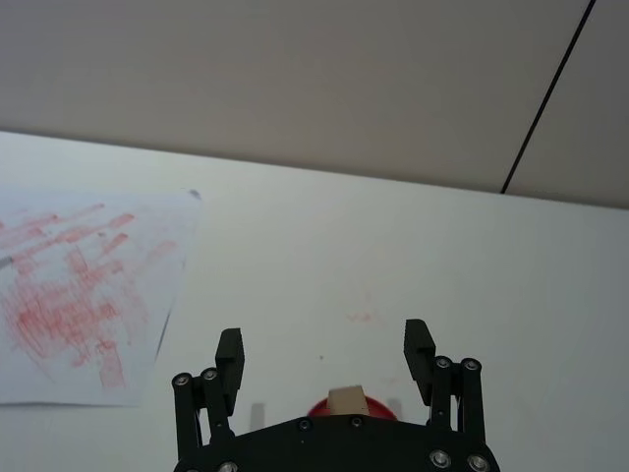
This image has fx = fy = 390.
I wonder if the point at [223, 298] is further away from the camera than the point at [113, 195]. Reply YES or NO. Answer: NO
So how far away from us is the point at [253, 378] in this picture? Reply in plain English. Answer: Maybe 262 millimetres.
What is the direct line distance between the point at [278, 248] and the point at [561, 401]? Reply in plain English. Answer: Approximately 241 millimetres.
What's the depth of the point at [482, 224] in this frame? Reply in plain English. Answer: The camera is 374 millimetres from the point at [482, 224].
